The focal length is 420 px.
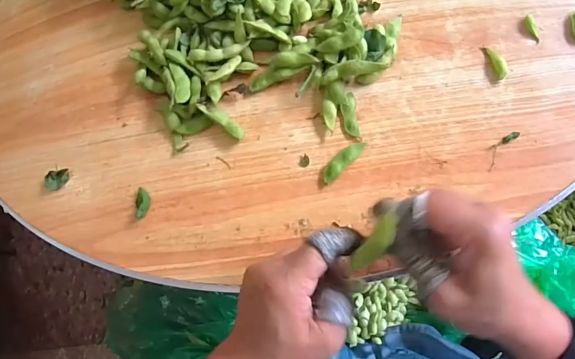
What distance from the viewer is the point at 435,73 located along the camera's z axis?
348mm

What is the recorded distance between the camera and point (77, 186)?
37.1 centimetres

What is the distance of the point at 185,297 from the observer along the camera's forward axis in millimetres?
497

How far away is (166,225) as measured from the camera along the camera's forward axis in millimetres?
350

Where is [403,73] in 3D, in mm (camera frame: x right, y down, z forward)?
(102, -93, 352)

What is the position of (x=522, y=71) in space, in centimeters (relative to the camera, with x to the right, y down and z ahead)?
(21.6, -9.8, 33.4)

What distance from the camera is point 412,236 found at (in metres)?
0.233

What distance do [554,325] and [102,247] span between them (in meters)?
0.365

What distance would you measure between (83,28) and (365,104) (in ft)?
1.109

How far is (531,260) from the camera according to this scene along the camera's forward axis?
1.457 ft

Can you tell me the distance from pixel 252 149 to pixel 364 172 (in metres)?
0.095

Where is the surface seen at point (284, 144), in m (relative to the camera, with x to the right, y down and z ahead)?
(-0.002, -0.029, 0.351)

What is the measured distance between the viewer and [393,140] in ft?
1.106

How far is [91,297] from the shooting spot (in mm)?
1110

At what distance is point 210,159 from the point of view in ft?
1.175

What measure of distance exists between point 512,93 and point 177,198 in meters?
0.310
